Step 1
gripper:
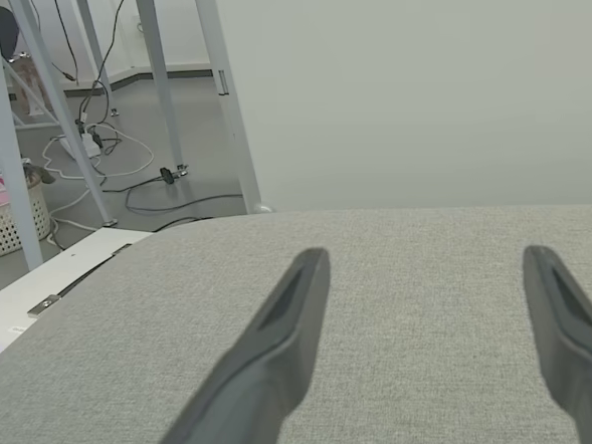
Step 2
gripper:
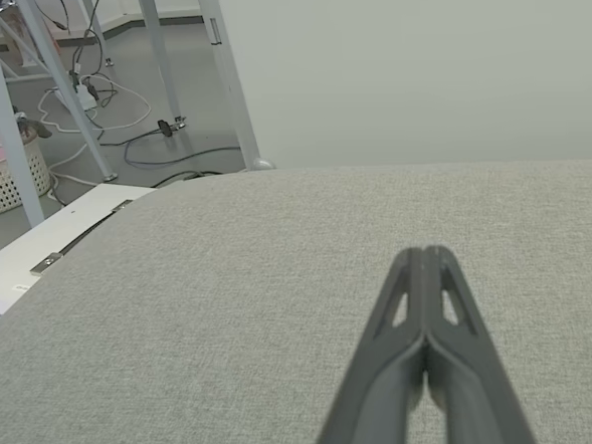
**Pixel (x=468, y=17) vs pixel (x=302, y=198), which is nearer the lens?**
pixel (x=302, y=198)

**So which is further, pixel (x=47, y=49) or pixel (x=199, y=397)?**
pixel (x=47, y=49)

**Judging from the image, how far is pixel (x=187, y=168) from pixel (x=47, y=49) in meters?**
0.41 meters

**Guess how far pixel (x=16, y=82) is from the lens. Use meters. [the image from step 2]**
2.57 meters

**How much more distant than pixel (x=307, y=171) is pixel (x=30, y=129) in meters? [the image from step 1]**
1.80 meters

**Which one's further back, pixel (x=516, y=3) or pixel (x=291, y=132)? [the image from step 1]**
pixel (x=291, y=132)

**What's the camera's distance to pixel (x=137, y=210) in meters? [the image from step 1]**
1.54 meters

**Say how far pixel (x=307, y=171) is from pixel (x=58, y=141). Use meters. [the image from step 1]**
1.82 meters

